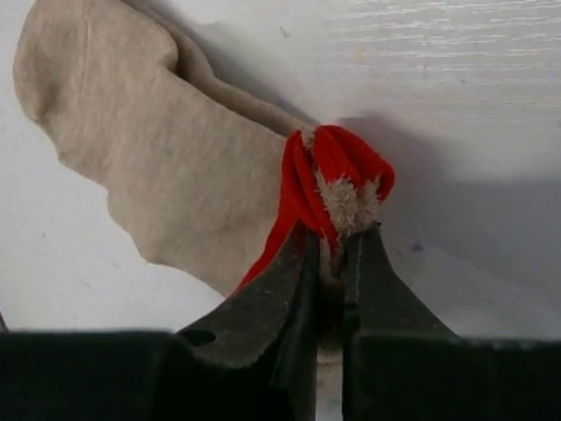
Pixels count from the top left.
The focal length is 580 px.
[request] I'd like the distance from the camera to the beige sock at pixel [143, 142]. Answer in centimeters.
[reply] 18.5 centimeters
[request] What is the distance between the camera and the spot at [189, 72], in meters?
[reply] 0.171 meters
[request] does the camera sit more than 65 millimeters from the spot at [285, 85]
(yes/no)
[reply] yes
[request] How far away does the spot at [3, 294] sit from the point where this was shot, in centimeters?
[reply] 37.6 centimeters
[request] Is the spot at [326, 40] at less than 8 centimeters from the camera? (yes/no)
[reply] no
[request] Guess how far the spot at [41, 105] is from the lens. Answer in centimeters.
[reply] 21.0 centimeters
